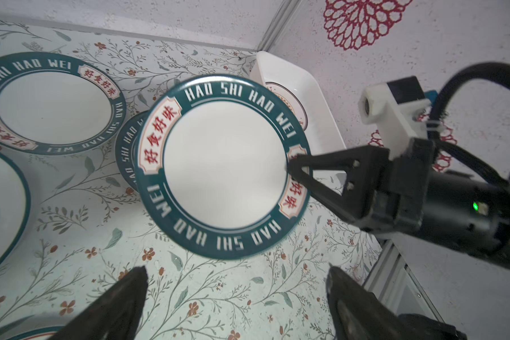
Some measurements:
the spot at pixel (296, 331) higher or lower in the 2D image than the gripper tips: lower
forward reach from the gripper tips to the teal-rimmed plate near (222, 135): 5.2in
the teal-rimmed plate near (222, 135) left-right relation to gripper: left
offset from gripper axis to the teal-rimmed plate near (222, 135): 0.7in to the left; 1.0in up
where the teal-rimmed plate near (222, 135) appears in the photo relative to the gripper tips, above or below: above
